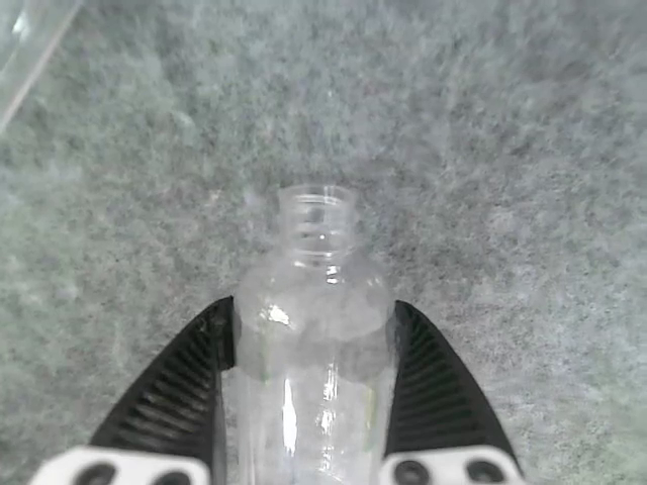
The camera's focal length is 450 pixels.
Out of the spot at (445, 227) and the spot at (558, 471), closest to the camera is the spot at (445, 227).
The spot at (509, 308) sits 5.9 inches from the camera.
The vector from the spot at (145, 42) to the spot at (445, 227) has a length of 3.8 inches.
From the camera's viewpoint, the farther of the spot at (145, 42) and the spot at (414, 269) is the spot at (414, 269).
As far as I can tell, the spot at (285, 117) is 4.9 inches from the camera.
As far as I can tell, the spot at (54, 58) is 4.5 inches from the camera.
Straight-line distance, the spot at (285, 117) to the spot at (414, 269): 2.4 inches.
